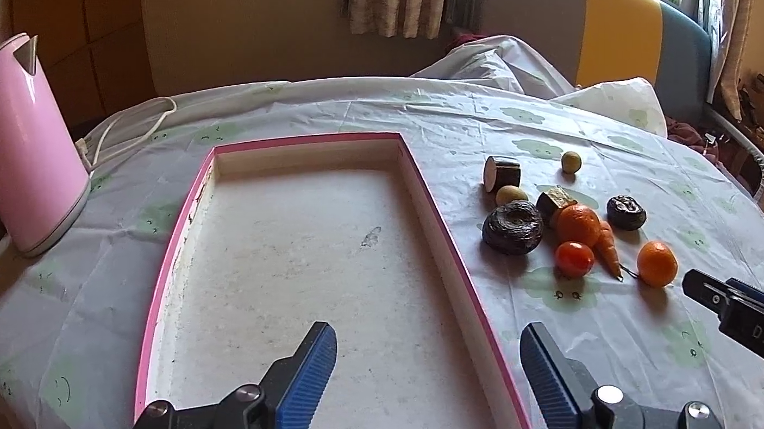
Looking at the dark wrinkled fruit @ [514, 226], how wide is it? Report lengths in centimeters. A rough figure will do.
5 centimeters
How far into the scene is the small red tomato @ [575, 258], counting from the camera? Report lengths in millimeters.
233 millimeters
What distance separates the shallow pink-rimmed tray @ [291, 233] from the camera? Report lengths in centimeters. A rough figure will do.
24 centimeters
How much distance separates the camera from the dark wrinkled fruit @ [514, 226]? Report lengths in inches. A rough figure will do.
10 inches
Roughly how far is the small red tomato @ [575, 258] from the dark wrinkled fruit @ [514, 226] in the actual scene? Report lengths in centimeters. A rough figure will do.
5 centimeters
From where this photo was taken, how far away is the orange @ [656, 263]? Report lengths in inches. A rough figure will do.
9 inches
